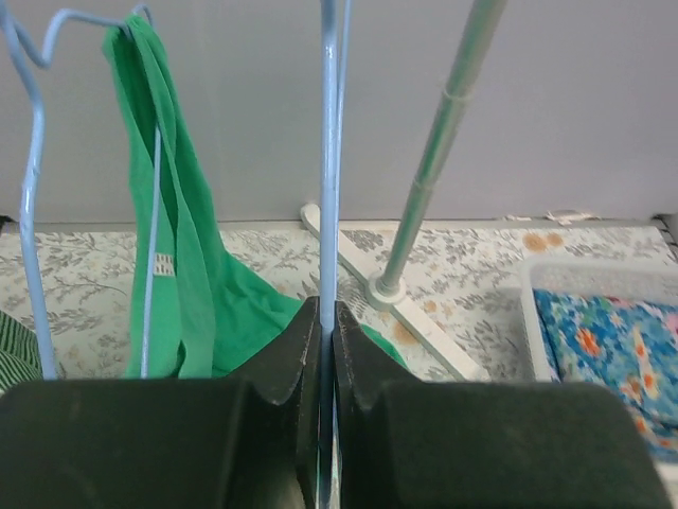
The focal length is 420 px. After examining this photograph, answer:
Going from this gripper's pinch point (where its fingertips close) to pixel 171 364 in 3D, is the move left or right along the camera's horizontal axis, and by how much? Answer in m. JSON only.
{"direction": "left", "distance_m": 0.097}

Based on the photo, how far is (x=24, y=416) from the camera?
1.23 inches

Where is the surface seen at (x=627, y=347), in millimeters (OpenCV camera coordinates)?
(391, 117, 540)

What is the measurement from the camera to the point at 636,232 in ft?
2.418

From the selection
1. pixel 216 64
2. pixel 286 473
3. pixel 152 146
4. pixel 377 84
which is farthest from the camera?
pixel 377 84

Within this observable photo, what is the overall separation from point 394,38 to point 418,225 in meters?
0.208

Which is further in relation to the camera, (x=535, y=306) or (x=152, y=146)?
(x=535, y=306)

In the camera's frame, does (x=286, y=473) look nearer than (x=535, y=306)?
Yes

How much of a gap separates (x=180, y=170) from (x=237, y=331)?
0.877 feet

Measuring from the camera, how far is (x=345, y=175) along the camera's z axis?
0.628 metres

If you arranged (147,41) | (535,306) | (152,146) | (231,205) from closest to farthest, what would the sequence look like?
(147,41) < (152,146) < (535,306) < (231,205)

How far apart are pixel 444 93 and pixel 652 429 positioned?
0.505 m

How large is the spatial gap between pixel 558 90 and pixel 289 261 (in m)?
0.434

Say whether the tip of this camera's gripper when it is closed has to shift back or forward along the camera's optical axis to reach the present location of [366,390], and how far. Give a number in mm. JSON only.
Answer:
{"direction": "back", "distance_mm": 79}

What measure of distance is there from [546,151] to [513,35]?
214mm

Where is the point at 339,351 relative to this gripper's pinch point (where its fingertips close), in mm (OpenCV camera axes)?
(3, 3, -55)

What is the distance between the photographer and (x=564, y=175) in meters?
0.666

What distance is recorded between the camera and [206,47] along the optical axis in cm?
44.8

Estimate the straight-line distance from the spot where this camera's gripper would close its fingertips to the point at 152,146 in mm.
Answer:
216

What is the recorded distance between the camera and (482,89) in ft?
1.698

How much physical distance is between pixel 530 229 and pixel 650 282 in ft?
0.644

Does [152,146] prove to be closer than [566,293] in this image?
Yes

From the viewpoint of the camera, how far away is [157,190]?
0.898 ft

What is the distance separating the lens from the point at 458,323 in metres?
0.610

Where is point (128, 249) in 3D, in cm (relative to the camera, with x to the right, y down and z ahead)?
(-30.7, -1.3, 62.9)

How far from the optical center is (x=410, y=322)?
585 millimetres

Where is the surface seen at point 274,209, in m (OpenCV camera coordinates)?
(-0.091, -0.080, 0.680)
